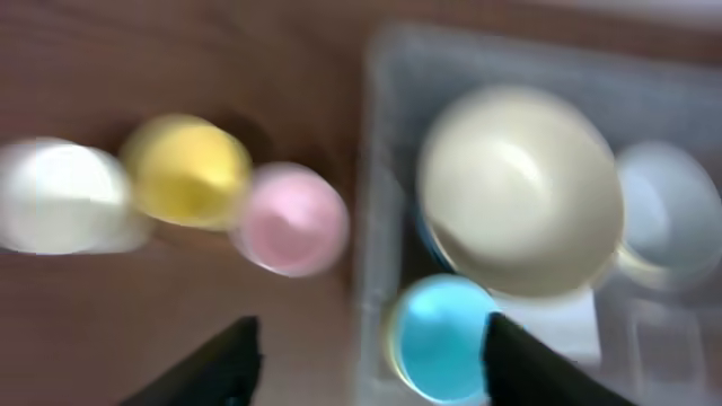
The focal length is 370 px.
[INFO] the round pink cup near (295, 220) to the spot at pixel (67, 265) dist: 20.1 cm
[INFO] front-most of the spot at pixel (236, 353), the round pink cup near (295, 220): the spot at pixel (236, 353)
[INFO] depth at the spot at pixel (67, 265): 31.1 cm
